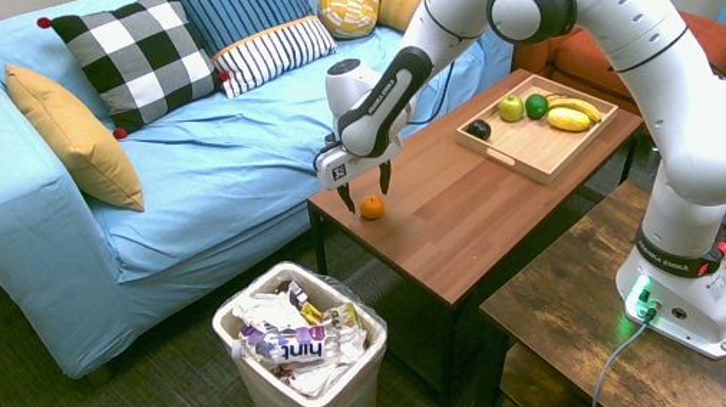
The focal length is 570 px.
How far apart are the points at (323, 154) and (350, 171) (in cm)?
7.8
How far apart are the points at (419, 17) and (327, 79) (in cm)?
25.4
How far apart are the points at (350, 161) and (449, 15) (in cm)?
42.9
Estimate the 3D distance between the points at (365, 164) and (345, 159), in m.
0.06
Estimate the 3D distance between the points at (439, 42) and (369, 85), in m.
0.22
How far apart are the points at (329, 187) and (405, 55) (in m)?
0.38
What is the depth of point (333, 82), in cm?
107.4
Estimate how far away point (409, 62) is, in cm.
91.3
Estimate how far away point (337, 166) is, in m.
1.17
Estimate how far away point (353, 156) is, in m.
1.18
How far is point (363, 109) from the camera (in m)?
0.98
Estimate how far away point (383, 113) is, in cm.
97.1
